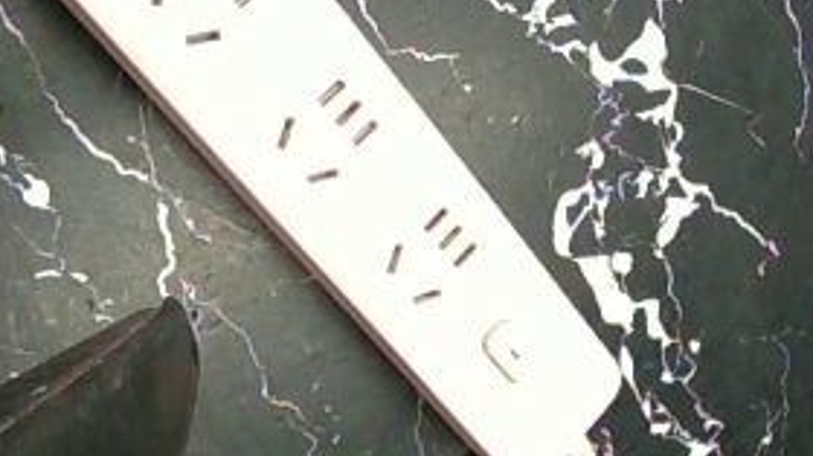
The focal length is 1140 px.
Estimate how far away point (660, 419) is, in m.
0.366
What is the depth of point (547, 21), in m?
0.321
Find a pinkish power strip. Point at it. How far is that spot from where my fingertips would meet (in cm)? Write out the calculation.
Where the fingertips would meet: at (499, 333), depth ≈ 14.9 cm
Pinkish power strip: at (245, 50), depth ≈ 25.1 cm
Ahead = object depth − fingertip depth = 25.1 − 14.9 = 10.2 cm
Right of the fingertips ≈ -5.7 cm
Down from the fingertips ≈ -4.9 cm
Distance = √(ahead² + right² + down²) = √(10.2² + (-5.7)² + (-4.9)²) = 12.7 cm
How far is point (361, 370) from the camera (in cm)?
30.9
